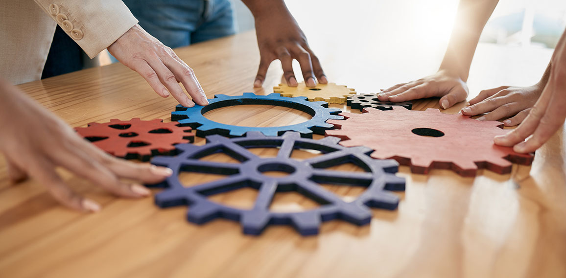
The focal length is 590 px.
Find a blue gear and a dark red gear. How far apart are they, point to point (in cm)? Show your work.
Blue gear: at (272, 184), depth ≈ 66.5 cm
Dark red gear: at (429, 139), depth ≈ 82.2 cm
Gap in the image plane ≈ 22.1 cm
Depth gap = 82.2 − 66.5 = 15.7 cm
Distance = √(gap in the image plane² + depth gap²) = √(22.1² + 15.7²) = 27.1 cm
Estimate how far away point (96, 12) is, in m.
0.973
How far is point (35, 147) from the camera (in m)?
0.612
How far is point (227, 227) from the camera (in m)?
0.615
